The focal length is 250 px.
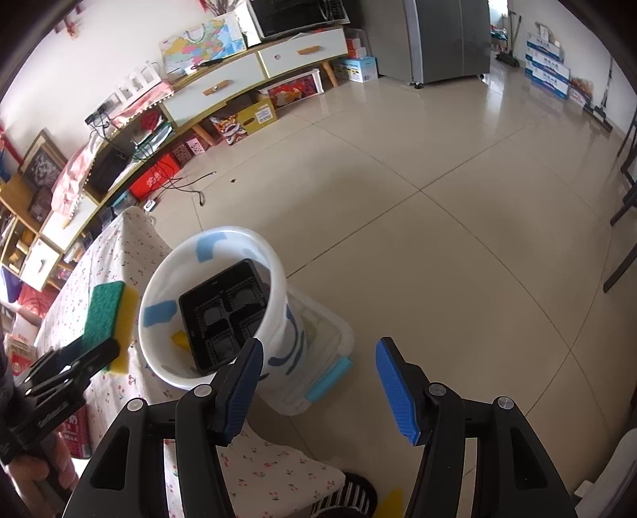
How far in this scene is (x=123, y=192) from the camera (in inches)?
35.15

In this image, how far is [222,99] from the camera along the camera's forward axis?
832 millimetres

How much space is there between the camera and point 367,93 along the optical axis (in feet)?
3.189

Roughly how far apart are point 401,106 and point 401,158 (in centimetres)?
43.4

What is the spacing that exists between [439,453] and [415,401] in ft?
0.077

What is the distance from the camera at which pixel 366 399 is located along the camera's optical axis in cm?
43.0

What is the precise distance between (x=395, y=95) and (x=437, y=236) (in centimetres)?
89.3

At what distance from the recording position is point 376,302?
512mm

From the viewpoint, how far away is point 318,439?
16.20 inches

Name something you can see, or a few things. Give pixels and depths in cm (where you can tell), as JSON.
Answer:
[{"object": "clear plastic box", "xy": [334, 330]}, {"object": "sponge", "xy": [106, 314]}, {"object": "bucket", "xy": [274, 271], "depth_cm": 22.8}, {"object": "small yellow scrap", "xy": [181, 341], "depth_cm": 27.8}, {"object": "tray", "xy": [223, 310], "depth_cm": 28.1}, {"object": "red carton", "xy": [75, 434]}]

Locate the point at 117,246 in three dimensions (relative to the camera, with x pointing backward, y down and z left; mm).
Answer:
(-320, -60, 358)

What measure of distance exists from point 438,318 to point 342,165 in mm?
551

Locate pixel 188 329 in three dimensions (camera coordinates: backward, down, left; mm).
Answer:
(-269, 61, 163)

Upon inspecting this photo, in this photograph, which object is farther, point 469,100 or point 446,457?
point 469,100

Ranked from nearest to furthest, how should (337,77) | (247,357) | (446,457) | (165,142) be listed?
(446,457) → (247,357) → (165,142) → (337,77)

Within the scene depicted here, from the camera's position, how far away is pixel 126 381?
0.198 m

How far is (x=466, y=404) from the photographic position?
67 mm

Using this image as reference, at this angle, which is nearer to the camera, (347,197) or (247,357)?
(247,357)
